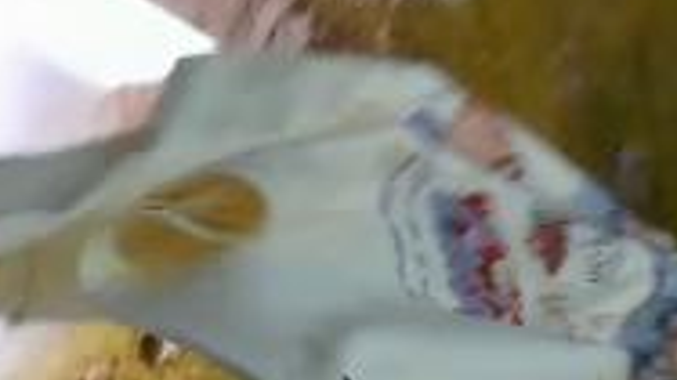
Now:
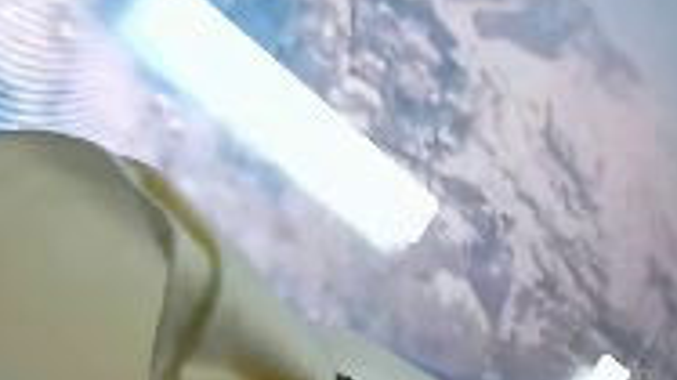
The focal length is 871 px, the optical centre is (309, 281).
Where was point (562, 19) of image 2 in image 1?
out of view
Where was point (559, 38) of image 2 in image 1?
out of view
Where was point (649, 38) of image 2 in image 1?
out of view
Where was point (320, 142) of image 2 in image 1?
out of view
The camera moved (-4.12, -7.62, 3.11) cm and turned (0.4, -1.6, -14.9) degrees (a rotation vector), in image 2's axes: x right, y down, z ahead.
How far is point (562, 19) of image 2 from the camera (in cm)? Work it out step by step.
In image 1: out of view, so can't triangulate
Depth by eye ≈ 33.9 cm
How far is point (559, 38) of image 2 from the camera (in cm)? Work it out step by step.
In image 1: out of view, so can't triangulate
Depth by eye ≈ 33.9 cm
